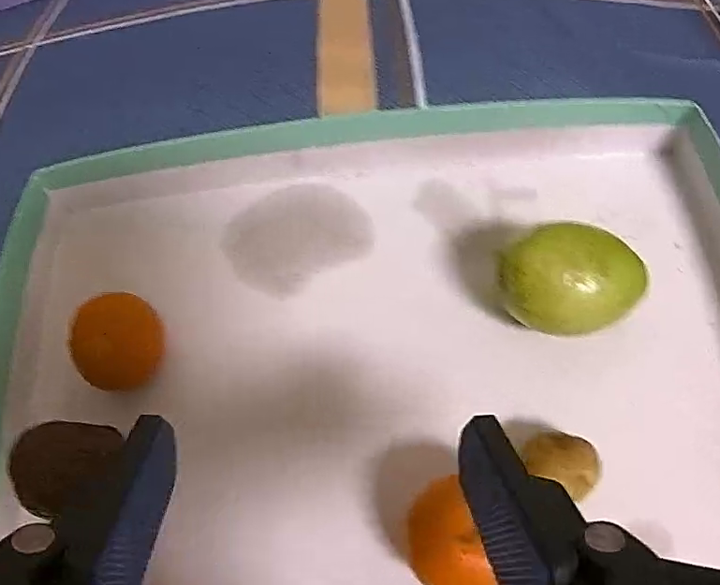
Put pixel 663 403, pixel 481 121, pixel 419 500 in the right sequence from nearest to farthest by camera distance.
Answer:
pixel 419 500 → pixel 663 403 → pixel 481 121

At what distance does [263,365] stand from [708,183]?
195 millimetres

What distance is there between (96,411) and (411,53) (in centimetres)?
21.3

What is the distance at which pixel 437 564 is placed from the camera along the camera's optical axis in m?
0.142

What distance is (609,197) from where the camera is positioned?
22.3cm

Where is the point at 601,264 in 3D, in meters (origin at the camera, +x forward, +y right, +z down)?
(0.174, 0.078, -0.009)

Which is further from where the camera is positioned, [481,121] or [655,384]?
[481,121]

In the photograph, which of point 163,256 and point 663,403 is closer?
point 663,403

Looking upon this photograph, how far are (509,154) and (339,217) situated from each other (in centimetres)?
7.7

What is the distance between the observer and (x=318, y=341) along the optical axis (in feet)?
0.676

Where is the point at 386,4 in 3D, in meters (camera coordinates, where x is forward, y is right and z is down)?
(0.284, 0.017, -0.156)

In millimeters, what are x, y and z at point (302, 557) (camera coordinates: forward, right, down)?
(173, -17, 86)

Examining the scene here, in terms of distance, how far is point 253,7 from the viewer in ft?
0.977

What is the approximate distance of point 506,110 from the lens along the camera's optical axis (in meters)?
0.215

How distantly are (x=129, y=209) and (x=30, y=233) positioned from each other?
0.047m

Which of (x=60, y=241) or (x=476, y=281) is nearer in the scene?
(x=476, y=281)

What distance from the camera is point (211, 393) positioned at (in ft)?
0.657

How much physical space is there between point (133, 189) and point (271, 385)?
109mm

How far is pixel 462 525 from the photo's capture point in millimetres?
145

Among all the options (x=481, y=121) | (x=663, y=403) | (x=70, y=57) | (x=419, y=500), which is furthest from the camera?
(x=70, y=57)

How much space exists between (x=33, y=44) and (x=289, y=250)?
0.257 meters

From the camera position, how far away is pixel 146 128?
0.260 metres

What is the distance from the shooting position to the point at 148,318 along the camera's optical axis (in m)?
0.189
